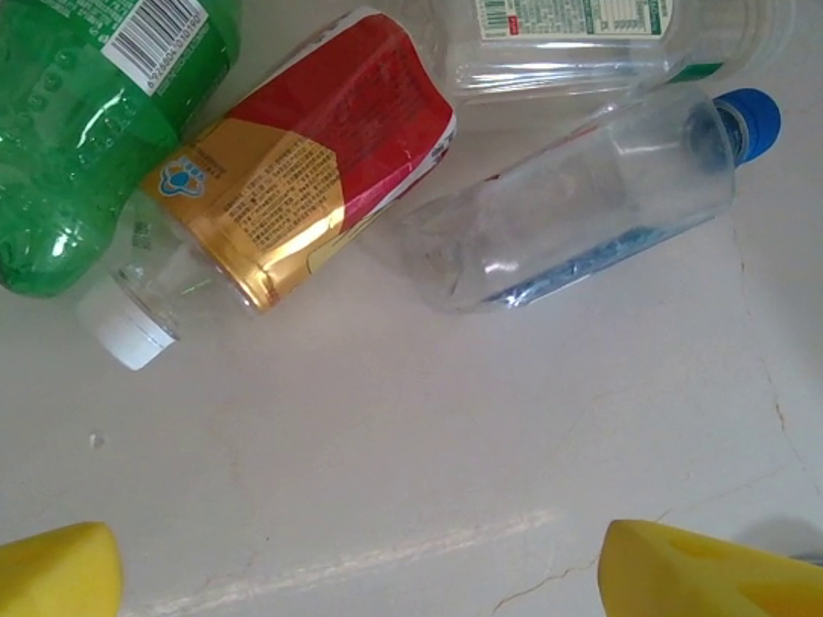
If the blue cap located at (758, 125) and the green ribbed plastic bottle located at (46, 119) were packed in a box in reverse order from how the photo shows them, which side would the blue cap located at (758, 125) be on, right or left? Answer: left
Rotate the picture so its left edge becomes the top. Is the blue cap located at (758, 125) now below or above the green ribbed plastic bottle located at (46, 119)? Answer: below
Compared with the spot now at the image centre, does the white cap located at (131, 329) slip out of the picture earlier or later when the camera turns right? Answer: earlier
